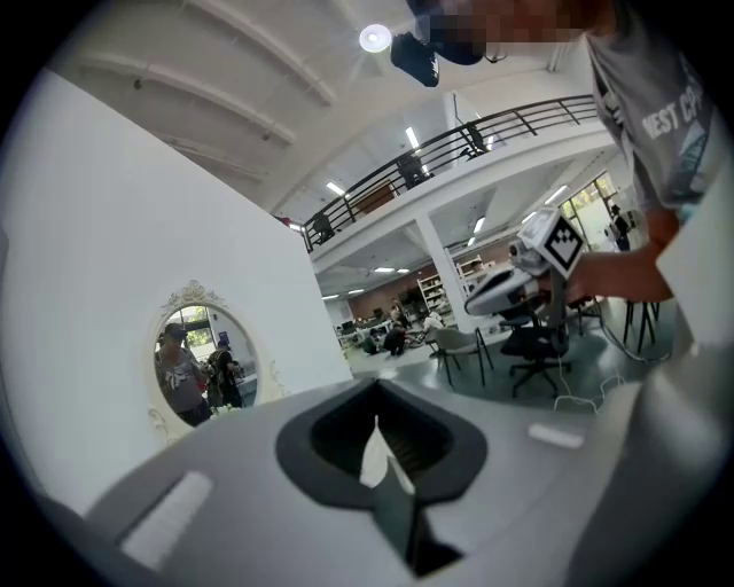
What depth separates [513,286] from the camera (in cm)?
20.0

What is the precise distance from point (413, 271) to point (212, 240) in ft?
18.28

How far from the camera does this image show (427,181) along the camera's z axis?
8.637ft

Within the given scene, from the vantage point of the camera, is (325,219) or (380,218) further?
(325,219)

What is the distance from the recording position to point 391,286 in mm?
5900

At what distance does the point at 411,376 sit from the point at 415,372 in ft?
0.55

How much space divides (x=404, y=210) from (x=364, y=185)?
4.331ft

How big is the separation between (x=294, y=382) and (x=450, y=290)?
8.358ft

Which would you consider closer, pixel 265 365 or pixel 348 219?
pixel 265 365

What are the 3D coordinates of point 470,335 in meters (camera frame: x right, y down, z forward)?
(1.098, 0.462, 1.712)

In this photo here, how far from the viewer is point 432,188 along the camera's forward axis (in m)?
2.63

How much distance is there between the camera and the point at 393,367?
12.042 ft

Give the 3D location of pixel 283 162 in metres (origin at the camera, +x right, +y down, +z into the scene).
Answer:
(-2.426, -3.689, 3.876)

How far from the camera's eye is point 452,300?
2.67m

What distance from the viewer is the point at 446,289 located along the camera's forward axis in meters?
2.69

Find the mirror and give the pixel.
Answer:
[195, 367]

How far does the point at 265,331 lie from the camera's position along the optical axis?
2.775 ft

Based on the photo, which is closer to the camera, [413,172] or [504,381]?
[504,381]
